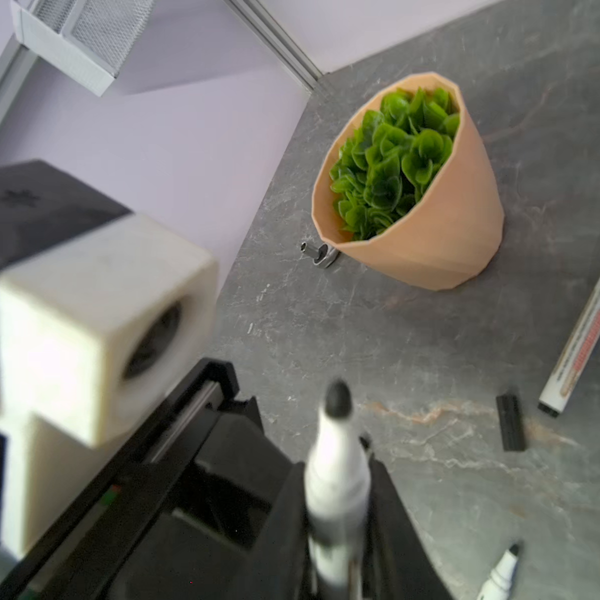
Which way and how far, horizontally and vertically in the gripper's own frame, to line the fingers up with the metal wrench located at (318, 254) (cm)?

2.1 cm to the left / 7.3 cm down

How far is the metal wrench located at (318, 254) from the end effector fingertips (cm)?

36.0 cm

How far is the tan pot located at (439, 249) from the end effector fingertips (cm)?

18.0 cm

